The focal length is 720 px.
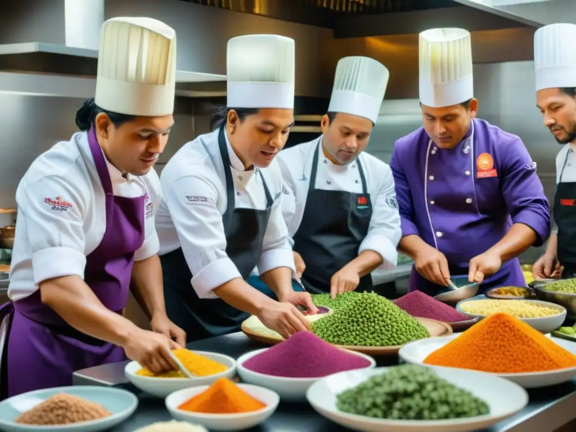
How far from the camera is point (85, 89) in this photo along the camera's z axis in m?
3.47

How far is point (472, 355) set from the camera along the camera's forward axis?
1524 mm

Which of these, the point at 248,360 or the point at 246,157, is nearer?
the point at 248,360

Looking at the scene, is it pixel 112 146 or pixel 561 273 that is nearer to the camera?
pixel 112 146

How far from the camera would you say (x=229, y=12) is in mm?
3947

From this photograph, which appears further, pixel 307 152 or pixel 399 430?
pixel 307 152

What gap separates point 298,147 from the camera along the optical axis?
10.2ft

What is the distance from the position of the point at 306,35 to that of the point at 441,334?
10.4ft

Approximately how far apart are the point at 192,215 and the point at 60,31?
4.06 ft

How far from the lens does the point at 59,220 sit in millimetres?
1676

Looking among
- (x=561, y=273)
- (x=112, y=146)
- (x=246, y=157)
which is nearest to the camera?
(x=112, y=146)

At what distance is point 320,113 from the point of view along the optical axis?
4.77 m

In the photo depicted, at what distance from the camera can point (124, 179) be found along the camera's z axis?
1.88m

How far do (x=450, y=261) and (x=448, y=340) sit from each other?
4.23 feet

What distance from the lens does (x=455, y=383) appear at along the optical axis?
4.63 ft

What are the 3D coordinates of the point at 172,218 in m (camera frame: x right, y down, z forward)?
(-0.35, 0.01, 2.18)

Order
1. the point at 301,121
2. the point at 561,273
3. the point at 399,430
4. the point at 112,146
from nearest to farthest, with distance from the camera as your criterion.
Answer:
the point at 399,430 < the point at 112,146 < the point at 561,273 < the point at 301,121

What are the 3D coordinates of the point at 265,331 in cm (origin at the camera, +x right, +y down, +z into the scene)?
(-6, 31, 191)

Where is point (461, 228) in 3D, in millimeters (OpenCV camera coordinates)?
(719, 52, 2963)

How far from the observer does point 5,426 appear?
1.23 meters

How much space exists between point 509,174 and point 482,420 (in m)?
1.90

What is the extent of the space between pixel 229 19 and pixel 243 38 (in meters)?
1.76

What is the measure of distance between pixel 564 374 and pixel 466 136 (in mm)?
1687
